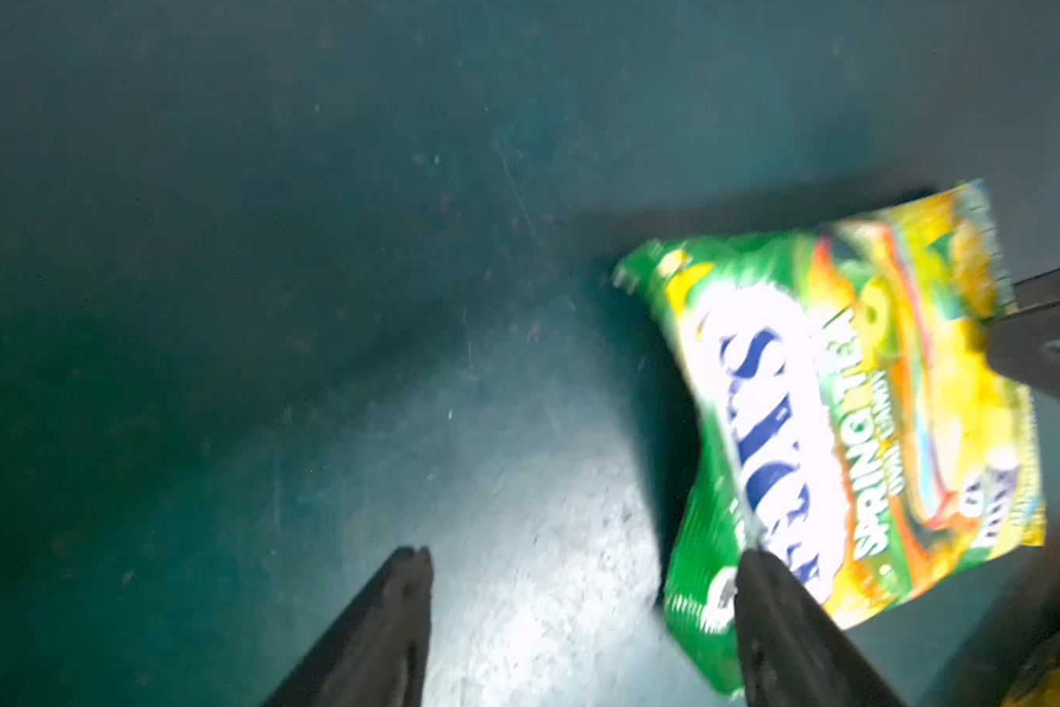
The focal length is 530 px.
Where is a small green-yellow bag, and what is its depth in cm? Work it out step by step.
Position in the image: (841, 415)
Opposite edges: (796, 230), (868, 620)
Apparent span = sqrt((868 - 796)^2 + (620 - 230)^2) = 397 px
Physical span ≈ 10.8 cm
Distance = focal length * physical span / apparent span = 530 * 10.8 / 397 = 14.4 cm
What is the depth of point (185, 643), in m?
0.115
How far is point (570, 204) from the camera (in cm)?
14.8
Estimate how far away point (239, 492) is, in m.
0.118
